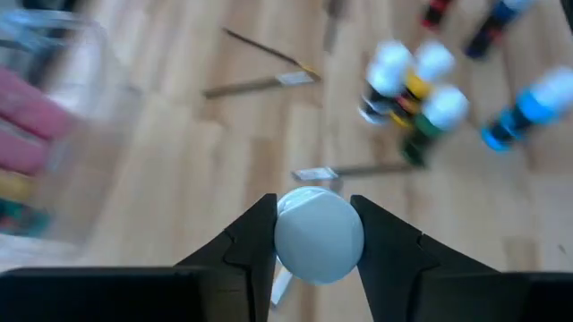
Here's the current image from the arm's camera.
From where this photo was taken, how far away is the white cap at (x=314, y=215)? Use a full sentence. The range from the camera to the white cap at (x=314, y=215) is 0.086 m.
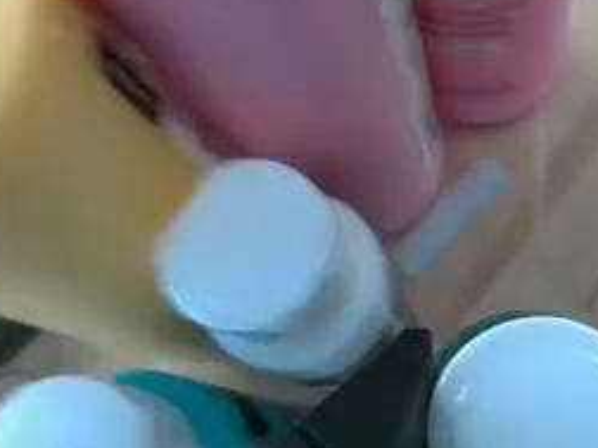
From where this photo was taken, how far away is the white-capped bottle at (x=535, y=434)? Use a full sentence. The range from the camera to the white-capped bottle at (x=535, y=434) is 0.084 m.
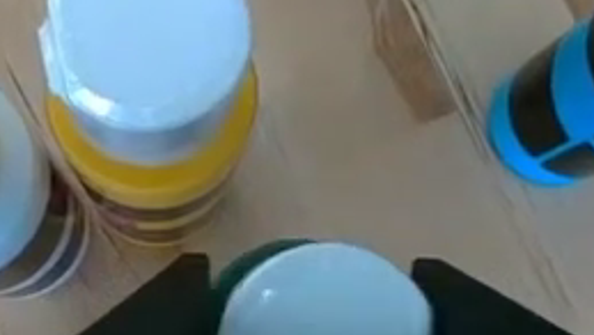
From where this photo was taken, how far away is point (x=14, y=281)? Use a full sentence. The range from the camera to point (x=14, y=281) is 0.137 m.
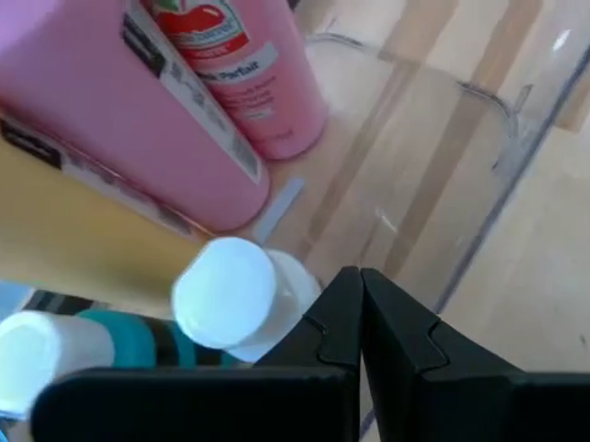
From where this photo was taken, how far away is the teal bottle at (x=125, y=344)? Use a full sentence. The range from the camera to the teal bottle at (x=125, y=344) is 0.128 m.
